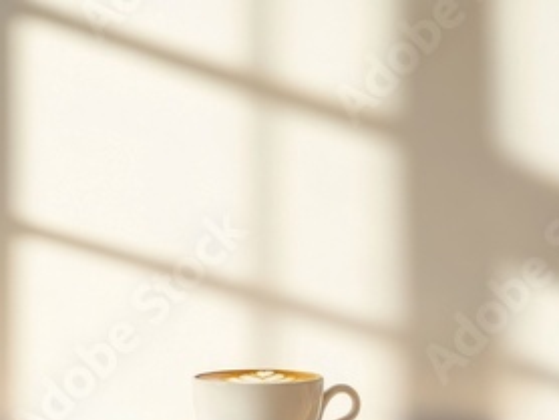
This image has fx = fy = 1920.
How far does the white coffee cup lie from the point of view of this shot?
About 156 cm.

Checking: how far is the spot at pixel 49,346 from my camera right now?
About 196 cm.

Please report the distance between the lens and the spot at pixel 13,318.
About 196 cm.

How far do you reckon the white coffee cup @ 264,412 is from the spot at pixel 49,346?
About 45 cm.

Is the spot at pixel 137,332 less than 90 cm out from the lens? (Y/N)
N.

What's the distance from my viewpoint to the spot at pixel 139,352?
About 197 cm.

